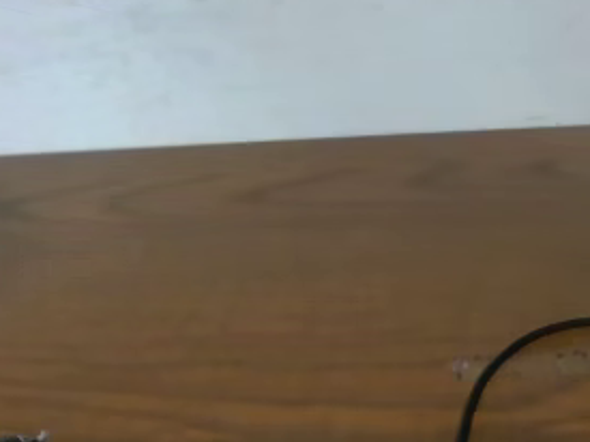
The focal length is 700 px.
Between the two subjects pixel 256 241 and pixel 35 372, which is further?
pixel 256 241

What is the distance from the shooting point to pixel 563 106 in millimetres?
576

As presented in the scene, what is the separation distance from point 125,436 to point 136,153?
1.142ft

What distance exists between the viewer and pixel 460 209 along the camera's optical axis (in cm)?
48.2

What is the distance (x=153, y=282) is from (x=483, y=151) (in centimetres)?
27.9

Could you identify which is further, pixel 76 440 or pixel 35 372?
pixel 35 372

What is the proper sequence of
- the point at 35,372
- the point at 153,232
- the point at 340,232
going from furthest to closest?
the point at 153,232
the point at 340,232
the point at 35,372

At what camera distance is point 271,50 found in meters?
0.593

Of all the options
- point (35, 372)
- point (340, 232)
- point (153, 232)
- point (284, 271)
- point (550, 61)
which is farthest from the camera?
point (550, 61)

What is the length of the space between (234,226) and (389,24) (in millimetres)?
212

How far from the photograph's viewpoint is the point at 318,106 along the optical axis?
0.611 meters

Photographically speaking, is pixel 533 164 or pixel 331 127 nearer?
pixel 533 164

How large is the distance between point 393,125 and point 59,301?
1.022 feet

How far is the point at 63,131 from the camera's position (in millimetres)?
662

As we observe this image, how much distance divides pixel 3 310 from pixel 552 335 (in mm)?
329

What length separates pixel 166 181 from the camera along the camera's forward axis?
583 millimetres

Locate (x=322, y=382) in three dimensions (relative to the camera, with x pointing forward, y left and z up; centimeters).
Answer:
(35.0, -1.5, -8.2)

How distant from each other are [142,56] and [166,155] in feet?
0.278

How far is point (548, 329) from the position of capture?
357 mm

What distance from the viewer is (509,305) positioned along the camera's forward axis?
1.249ft

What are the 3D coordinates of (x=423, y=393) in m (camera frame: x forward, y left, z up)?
(0.333, -0.063, -0.084)

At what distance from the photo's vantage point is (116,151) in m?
0.652

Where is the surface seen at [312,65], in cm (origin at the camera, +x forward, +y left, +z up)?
(59.4, -1.6, 13.0)
